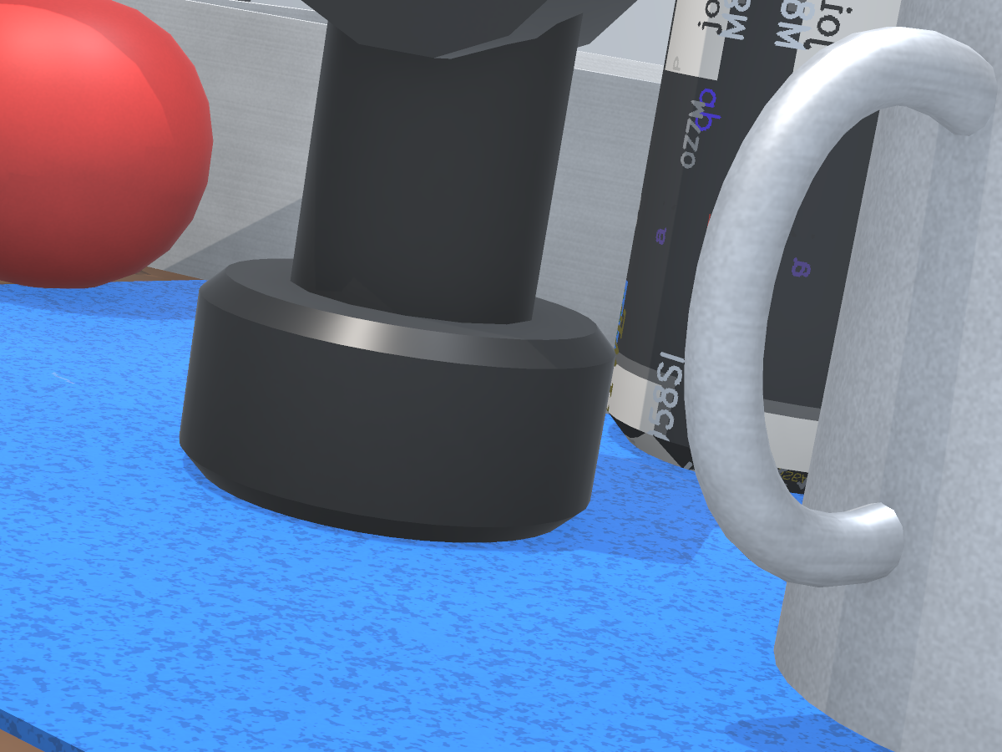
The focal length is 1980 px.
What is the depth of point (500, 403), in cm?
32.2
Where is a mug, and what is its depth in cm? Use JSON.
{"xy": [884, 383], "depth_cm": 26.6}
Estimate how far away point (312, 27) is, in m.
0.53
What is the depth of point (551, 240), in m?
0.51
